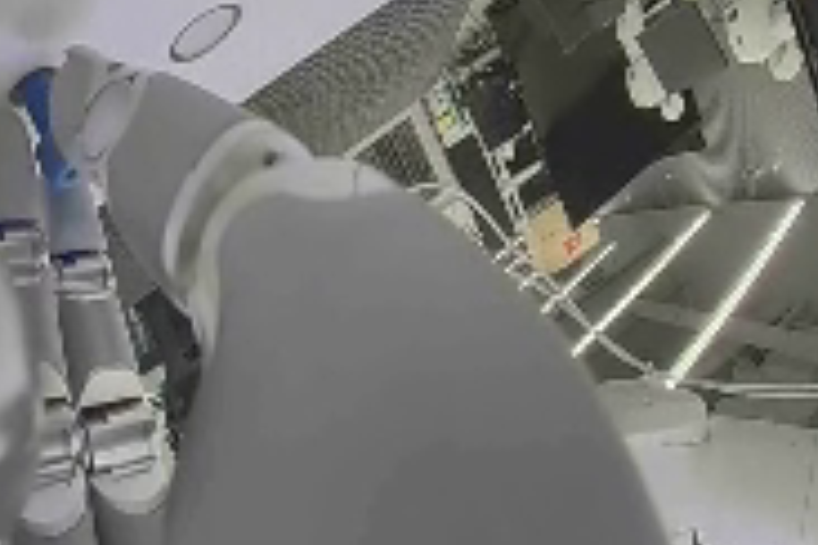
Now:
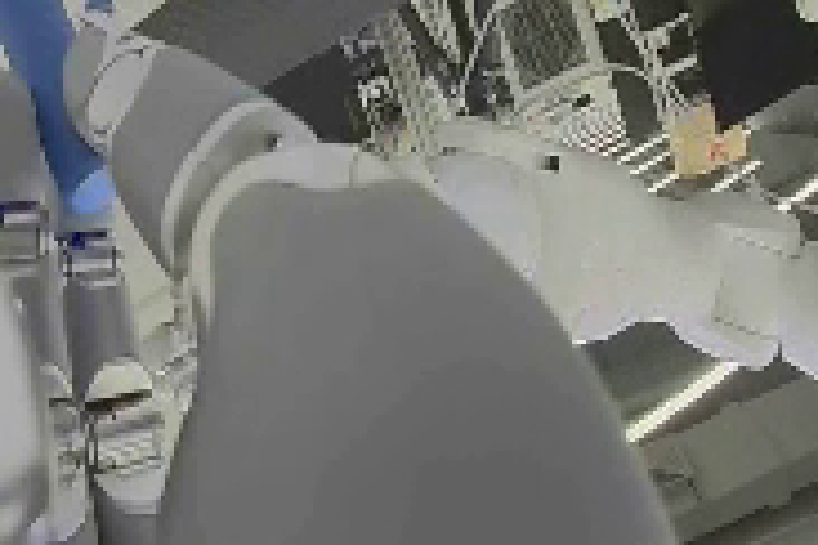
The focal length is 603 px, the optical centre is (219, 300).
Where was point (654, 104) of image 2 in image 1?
[507, 212]
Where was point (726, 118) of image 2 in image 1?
[577, 214]
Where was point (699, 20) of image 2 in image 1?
[542, 128]
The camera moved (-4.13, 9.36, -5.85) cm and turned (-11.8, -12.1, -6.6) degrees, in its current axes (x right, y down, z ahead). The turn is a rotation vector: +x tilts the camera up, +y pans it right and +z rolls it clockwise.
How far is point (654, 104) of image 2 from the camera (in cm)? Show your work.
Same point in image 1: (507, 212)
Lens distortion: too large to triangulate
Depth by eye ≈ 249.8 cm
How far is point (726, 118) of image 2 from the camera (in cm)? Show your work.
Same point in image 1: (577, 214)
Lens distortion: too large to triangulate
Depth by eye ≈ 209.1 cm
